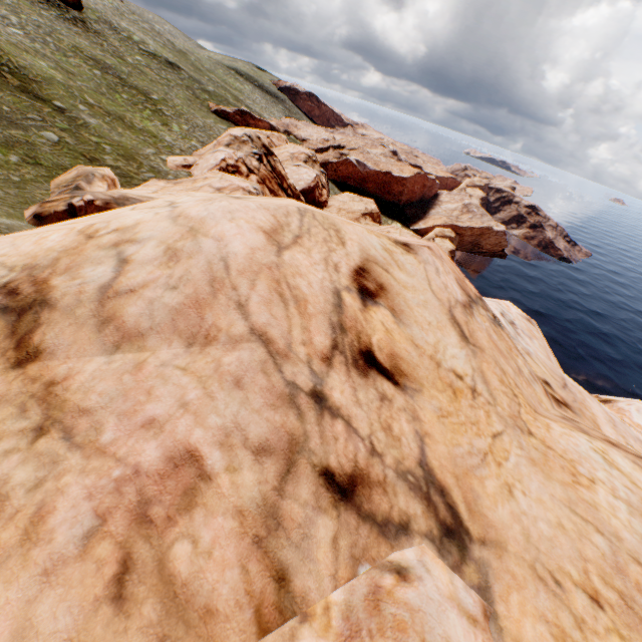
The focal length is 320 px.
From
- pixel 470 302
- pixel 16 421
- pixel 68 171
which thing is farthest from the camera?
pixel 68 171

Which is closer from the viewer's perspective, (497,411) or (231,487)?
(231,487)

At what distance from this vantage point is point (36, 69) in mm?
32844

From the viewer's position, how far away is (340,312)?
4977 mm

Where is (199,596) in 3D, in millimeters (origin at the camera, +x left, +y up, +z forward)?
(909, -2054, 2395)

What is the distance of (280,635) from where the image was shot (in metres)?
2.38

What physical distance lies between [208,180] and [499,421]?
3407 centimetres

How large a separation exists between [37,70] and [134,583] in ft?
162

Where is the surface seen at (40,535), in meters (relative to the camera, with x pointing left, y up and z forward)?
(2.06, -1.57, 2.36)

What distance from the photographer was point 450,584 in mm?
2889

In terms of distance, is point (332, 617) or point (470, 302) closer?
point (332, 617)

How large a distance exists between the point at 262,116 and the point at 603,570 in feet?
292

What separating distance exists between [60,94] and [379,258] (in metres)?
44.3

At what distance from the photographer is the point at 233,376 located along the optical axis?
3.51 metres

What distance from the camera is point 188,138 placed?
45.9m

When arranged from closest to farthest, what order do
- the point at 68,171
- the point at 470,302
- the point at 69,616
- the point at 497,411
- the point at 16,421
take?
the point at 69,616 → the point at 16,421 → the point at 497,411 → the point at 470,302 → the point at 68,171

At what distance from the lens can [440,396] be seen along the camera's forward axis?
505 centimetres

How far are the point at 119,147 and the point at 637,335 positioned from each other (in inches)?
3816

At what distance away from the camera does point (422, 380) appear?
5.08m

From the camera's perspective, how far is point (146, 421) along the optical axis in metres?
3.04

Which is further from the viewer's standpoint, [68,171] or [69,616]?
[68,171]

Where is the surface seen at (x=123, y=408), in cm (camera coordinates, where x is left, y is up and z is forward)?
(190, -85, 310)

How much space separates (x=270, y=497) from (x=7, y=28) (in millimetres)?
61393
